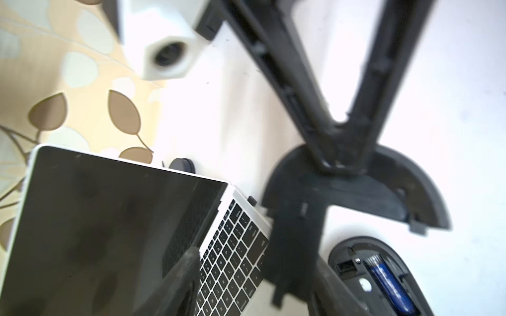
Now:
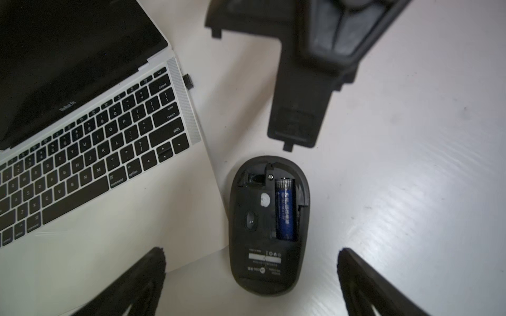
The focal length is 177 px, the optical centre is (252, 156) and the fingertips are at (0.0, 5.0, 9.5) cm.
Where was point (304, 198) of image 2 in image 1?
[400, 268]
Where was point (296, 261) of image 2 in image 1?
out of view
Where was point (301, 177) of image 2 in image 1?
[384, 248]
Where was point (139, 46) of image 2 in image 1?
[211, 192]
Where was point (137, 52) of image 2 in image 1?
[211, 197]
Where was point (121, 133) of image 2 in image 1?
[228, 263]
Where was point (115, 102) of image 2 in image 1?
[215, 240]
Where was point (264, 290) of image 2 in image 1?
out of view
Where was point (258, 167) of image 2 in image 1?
[342, 254]
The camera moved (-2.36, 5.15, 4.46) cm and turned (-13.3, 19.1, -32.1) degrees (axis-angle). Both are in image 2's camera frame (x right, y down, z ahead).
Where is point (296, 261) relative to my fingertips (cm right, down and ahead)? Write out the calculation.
In image 1: out of view, so can't triangulate
Depth by eye ≈ 12.5 cm
Right of the camera ≈ 3.1 cm
Down from the camera ≈ 6.9 cm
Offset = (right, down, depth) − fingertips = (3.1, 6.9, 12.5) − (0.0, 5.0, 9.5) = (3.1, 1.9, 3.0) cm
Would the fingertips close on that exact spot? no
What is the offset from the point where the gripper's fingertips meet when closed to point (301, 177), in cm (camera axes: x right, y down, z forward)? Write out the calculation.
In image 1: (384, 248)
Lens distortion: small
With the camera's turn undone = (384, 248) rotated by (13.3, -19.1, 32.1) degrees = (261, 224)
Parallax in y = 224 − 177 = 47 px
Pixels from centre = 224 − 156 = 68 px
Depth = (focal length × move down − pixels from centre × move ahead) / parallax = (177 × 5.15 − 68 × 4.46) / 47 = (911.55 − 303.28) / 47 = 608.27 / 47 = 12.9 cm
Right of the camera = (x − centre x) × depth / focal length = (301 − 252) × 12.9 / 177 = 3.6 cm
Down from the camera = (y − centre y) × depth / focal length = (177 − 156) × 12.9 / 177 = 1.5 cm
Offset = (right, down, depth) − fingertips = (3.6, 1.5, 12.9) − (0.0, 5.0, 9.5) = (3.6, -3.5, 3.4) cm
Would the fingertips close on that exact spot? no
